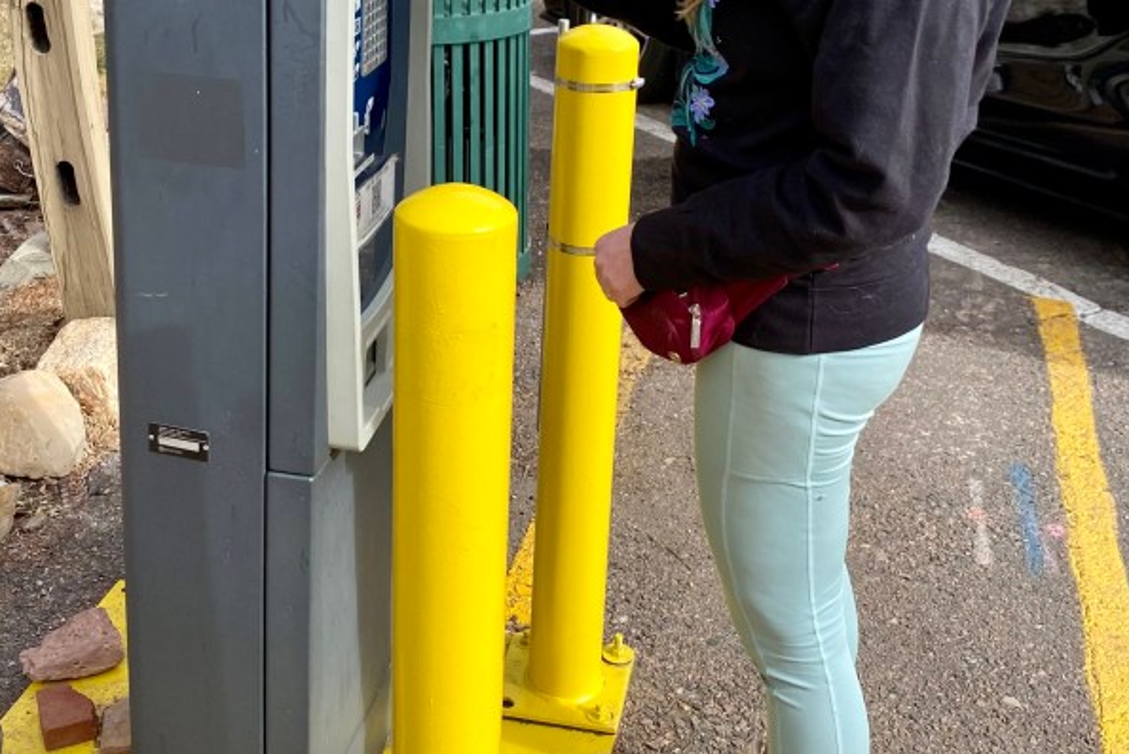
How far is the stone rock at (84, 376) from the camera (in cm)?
384.8
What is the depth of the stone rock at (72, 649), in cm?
275.8
